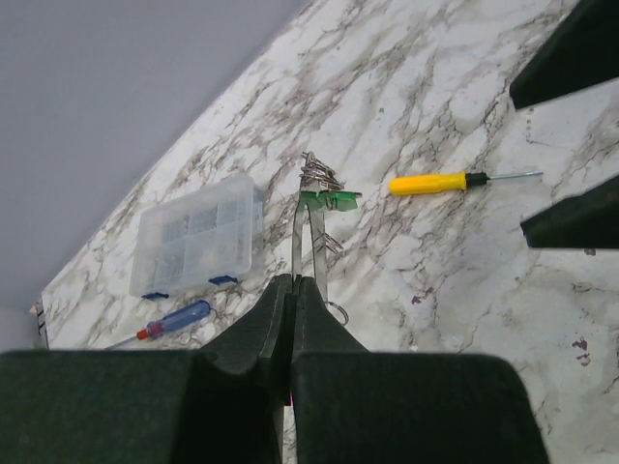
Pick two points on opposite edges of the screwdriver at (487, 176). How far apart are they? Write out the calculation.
Real size ≈ 14.5 cm
Opposite edges: (389, 188), (541, 171)
Size in pixels = sqrt((541 - 389)^2 + (188 - 171)^2) = 153 px
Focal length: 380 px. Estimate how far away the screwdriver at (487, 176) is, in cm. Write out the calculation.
Distance from the camera = focal length * real size / size in pixels = 380 * 14.5 / 153 = 36.0 cm
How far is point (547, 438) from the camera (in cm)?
28.8
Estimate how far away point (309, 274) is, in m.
0.441
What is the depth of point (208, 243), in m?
0.484
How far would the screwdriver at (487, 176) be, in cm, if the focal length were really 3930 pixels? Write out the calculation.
Distance from the camera = focal length * real size / size in pixels = 3930 * 14.5 / 153 = 372.5 cm
